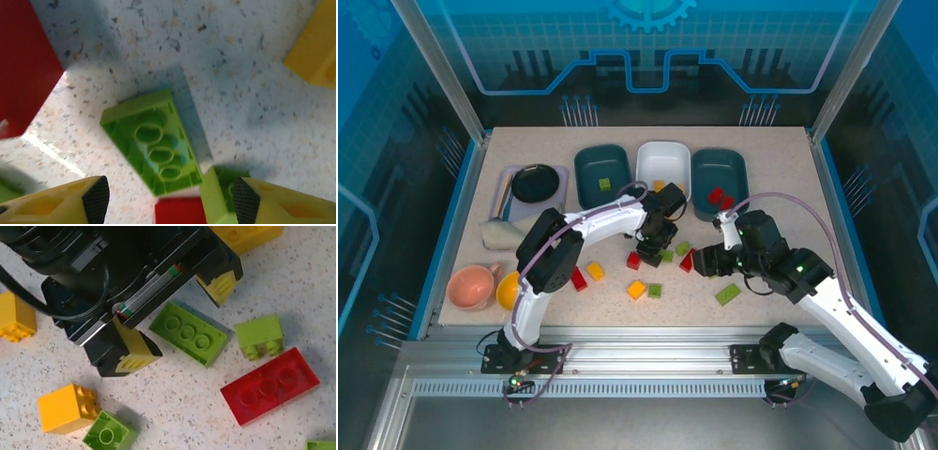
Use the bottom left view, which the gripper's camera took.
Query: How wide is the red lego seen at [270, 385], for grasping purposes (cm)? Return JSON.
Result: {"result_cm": 3.1}
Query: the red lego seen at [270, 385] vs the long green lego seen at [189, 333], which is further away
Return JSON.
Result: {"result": "long green lego"}
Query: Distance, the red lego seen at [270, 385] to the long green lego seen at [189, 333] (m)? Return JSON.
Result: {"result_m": 0.083}
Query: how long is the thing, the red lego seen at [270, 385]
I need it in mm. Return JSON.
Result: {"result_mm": 64}
